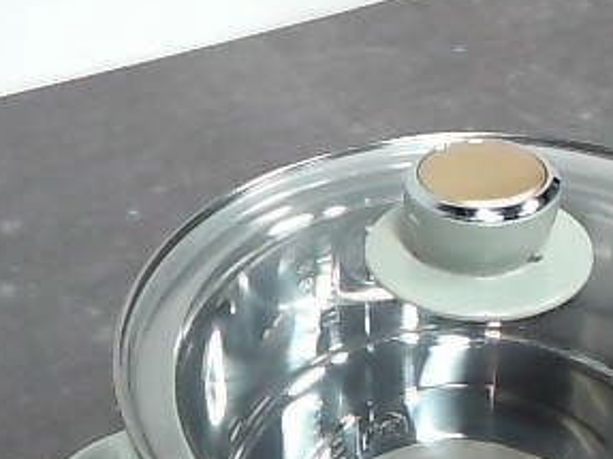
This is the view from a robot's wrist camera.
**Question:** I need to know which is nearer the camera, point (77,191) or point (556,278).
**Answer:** point (556,278)

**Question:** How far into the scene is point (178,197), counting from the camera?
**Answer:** 65.0cm

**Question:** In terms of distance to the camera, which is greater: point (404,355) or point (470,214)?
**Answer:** point (404,355)

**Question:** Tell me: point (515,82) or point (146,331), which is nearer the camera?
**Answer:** point (146,331)

